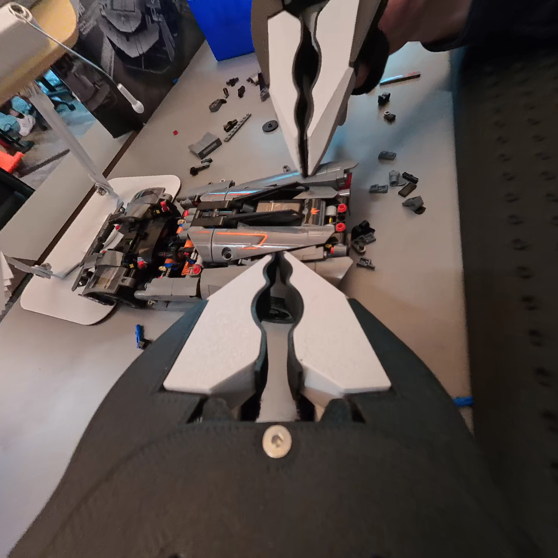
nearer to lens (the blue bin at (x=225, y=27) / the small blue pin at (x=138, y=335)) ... The small blue pin
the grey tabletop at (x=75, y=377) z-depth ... 23.1 centimeters
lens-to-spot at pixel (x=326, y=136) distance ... 16.2 centimeters
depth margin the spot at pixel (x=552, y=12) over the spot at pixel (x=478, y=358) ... 6.5 centimeters
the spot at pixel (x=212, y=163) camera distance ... 33.5 centimeters
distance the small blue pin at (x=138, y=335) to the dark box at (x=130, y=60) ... 49.1 centimeters
